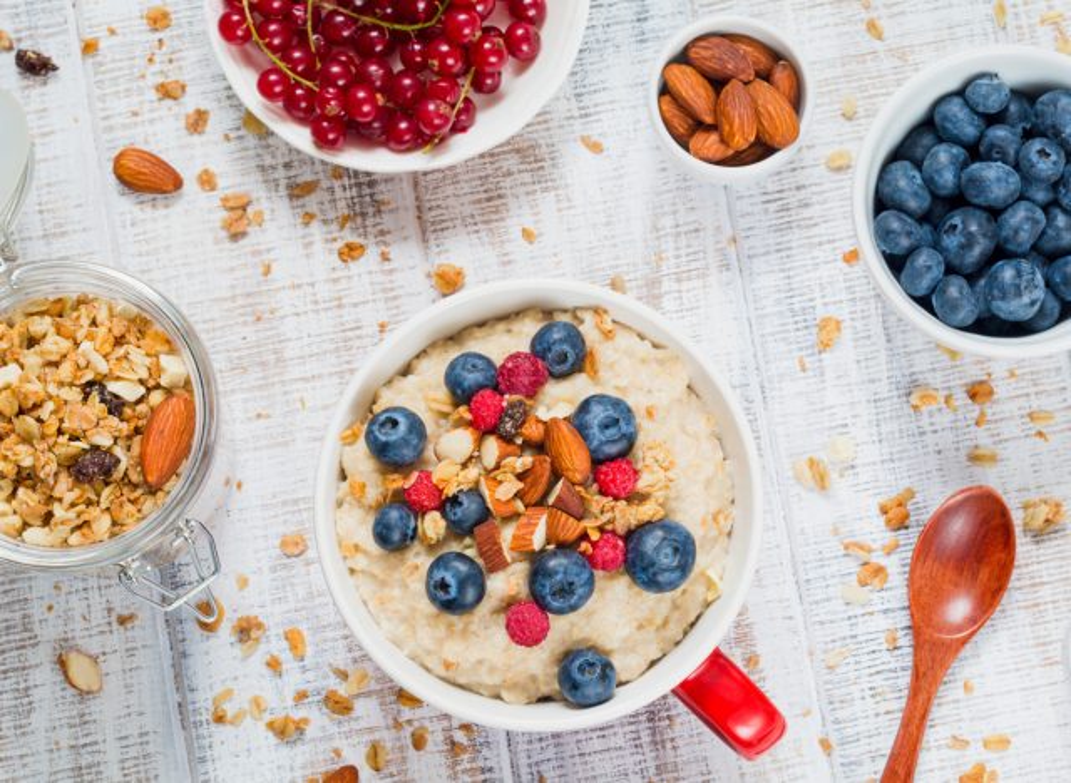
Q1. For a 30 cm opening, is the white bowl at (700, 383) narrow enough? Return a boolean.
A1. True

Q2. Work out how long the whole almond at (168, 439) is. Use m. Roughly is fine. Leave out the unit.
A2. 0.03

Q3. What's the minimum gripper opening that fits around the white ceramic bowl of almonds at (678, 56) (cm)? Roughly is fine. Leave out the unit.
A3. 5

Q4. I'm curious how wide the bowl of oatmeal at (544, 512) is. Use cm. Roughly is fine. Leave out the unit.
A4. 13

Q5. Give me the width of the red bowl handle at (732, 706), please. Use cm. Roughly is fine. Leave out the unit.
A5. 2

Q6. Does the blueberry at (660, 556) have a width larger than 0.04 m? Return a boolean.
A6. False

